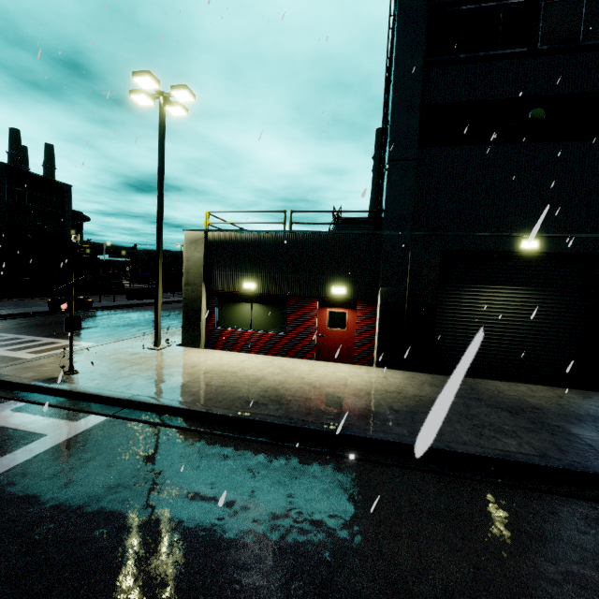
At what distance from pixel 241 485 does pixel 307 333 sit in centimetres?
725

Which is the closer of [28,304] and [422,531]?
[422,531]

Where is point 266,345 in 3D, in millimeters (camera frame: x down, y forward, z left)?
(1876, 12125, 1345)

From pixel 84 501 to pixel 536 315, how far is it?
12936 millimetres

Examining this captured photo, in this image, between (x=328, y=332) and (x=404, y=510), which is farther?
(x=328, y=332)

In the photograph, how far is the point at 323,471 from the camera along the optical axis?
5227 millimetres

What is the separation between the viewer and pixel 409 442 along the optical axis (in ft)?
19.0

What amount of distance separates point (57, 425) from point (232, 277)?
7.35 m

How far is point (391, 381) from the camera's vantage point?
9.51 m

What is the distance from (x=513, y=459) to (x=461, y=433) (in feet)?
3.28

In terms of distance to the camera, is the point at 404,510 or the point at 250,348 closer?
the point at 404,510

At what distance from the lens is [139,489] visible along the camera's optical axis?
4551mm

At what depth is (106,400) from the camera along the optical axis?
23.8ft

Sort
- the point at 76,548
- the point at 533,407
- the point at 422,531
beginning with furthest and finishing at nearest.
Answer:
the point at 533,407, the point at 422,531, the point at 76,548

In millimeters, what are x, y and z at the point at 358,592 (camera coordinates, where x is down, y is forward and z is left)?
(3128, 3193, -634)

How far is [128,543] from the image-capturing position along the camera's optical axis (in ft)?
12.0

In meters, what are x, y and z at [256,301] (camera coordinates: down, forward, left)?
(0.10, 12.26, 1.74)

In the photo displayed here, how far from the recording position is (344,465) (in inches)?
213

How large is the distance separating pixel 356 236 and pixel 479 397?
6.50 metres

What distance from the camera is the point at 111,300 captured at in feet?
118

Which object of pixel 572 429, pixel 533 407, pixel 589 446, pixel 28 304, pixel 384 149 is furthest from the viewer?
pixel 28 304

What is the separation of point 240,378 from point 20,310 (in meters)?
21.7

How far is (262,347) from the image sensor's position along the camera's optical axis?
12.2m
